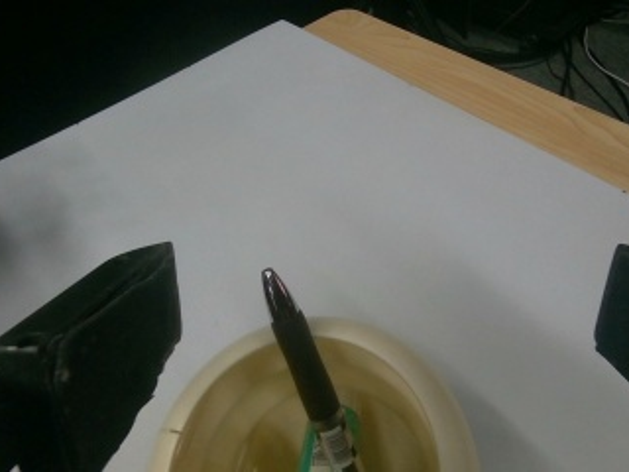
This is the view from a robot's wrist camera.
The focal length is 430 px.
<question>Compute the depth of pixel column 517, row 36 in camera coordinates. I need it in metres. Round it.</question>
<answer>It's about 1.39 m away.</answer>
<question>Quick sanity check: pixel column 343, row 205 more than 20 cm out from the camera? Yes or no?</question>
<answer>yes</answer>
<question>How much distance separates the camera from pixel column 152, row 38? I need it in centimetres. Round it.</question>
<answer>The depth is 70 cm.</answer>
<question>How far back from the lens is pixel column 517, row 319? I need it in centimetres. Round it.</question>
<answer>Close to 24 cm.</answer>
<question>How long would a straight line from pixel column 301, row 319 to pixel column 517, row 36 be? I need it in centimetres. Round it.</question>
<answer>My estimate is 160 cm.</answer>
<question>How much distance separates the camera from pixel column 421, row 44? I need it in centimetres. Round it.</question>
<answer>The depth is 46 cm.</answer>
